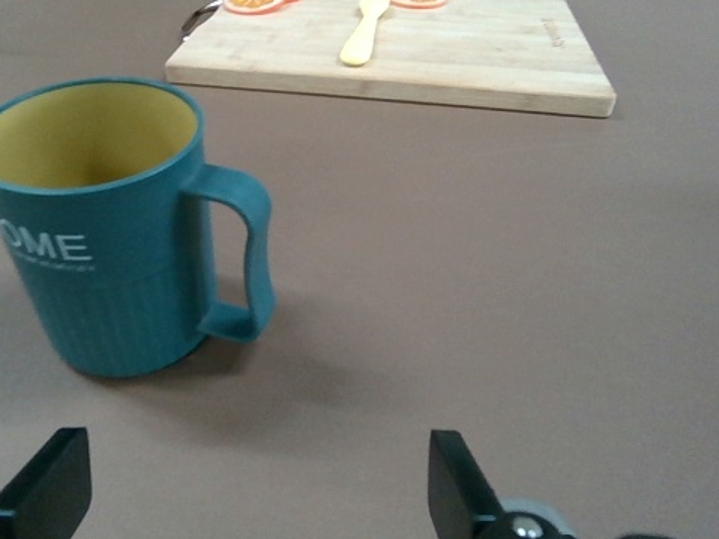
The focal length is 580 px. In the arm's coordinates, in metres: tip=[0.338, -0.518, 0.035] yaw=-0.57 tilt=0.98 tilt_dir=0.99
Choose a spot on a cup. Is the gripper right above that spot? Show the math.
Cup: at (92, 173)
Spot straight below the gripper: (266, 536)
Error right in the image ≈ -0.079 m
Error up in the image ≈ 0.132 m
Image right, in the arm's axes = (cos(yaw), sin(yaw)) = (cos(-0.57), sin(-0.57)) = (0.842, -0.540)
Image up, in the arm's axes = (-sin(yaw), cos(yaw)) = (0.540, 0.842)
Move = error right × image right + error up × image up = -0.079 × (0.842, -0.540) + 0.132 × (0.540, 0.842) = (0.005, 0.154) m
New position = tip + move = (0.338, -0.518) + (0.005, 0.154) = (0.343, -0.364) m
Length of the move = √(0.005² + 0.154²) = 0.154 m
Lined up (within 0.02 m)? 0.154 ≥ 0.02, so no
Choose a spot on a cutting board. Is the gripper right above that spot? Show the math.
Cutting board: at (499, 48)
Spot straight below the gripper: (266, 536)
Error right in the image ≈ 0.178 m
Error up in the image ≈ 0.372 m
Image right, in the arm's axes = (cos(yaw), sin(yaw)) = (cos(-0.57), sin(-0.57)) = (0.842, -0.540)
Image up, in the arm's axes = (-sin(yaw), cos(yaw)) = (0.540, 0.842)
Move = error right × image right + error up × image up = 0.178 × (0.842, -0.540) + 0.372 × (0.540, 0.842) = (0.351, 0.217) m
New position = tip + move = (0.338, -0.518) + (0.351, 0.217) = (0.689, -0.301) m
Length of the move = √(0.351² + 0.217²) = 0.413 m
Lined up (within 0.02 m)? 0.413 ≥ 0.02, so no
